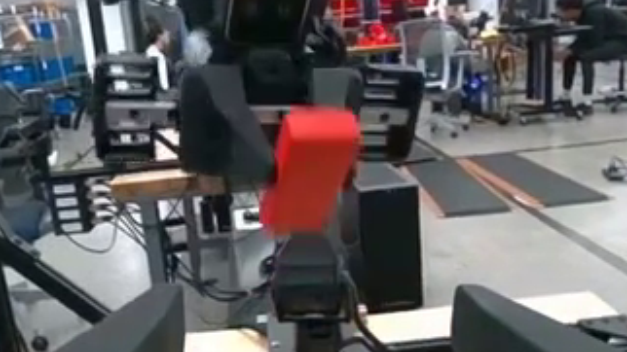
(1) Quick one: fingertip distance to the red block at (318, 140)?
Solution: 174 mm.
